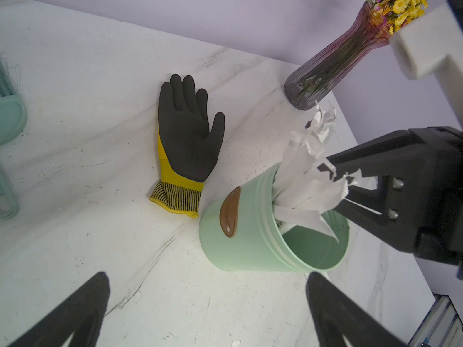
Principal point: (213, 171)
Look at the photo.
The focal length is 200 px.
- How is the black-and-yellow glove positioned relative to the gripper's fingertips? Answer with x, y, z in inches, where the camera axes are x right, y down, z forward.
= (-1.4, -3.5, 8.9)
